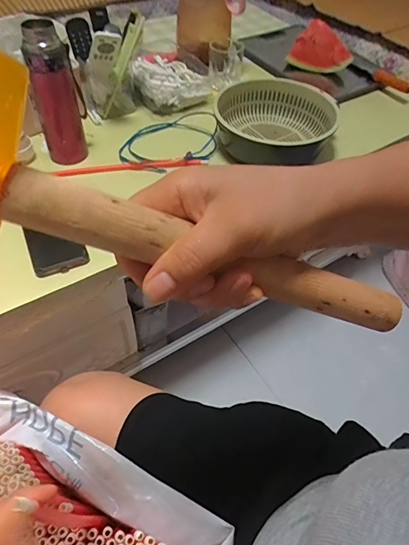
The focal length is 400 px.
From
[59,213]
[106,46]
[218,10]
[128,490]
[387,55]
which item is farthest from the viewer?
[387,55]

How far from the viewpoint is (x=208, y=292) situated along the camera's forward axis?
21.9cm

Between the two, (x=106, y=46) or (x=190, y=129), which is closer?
(x=106, y=46)

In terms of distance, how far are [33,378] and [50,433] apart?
33.3cm

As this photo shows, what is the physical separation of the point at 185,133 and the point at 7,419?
23.55 inches

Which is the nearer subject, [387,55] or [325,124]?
[325,124]

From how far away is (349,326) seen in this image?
53.15 inches

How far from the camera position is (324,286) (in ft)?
0.81

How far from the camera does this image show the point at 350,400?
1.45m

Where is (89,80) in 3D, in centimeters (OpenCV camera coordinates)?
(-22.7, -38.0, 78.3)

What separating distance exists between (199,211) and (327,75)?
921 millimetres

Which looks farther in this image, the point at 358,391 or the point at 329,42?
the point at 358,391

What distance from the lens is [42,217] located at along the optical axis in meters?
0.19

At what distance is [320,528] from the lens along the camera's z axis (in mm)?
280

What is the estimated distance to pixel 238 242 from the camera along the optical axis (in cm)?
20.1

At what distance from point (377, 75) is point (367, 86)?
0.03m

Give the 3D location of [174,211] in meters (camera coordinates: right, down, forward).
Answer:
(-0.016, -0.034, 0.219)

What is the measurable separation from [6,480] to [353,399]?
1.32 meters

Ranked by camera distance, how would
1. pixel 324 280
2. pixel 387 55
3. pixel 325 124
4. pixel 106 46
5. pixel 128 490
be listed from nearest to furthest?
pixel 324 280 < pixel 128 490 < pixel 106 46 < pixel 325 124 < pixel 387 55

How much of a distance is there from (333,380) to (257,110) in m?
1.02

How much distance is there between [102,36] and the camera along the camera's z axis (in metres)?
0.68

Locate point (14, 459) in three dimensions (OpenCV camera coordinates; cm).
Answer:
(-18.2, 17.9, 38.0)

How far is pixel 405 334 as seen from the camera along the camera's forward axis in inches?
49.71
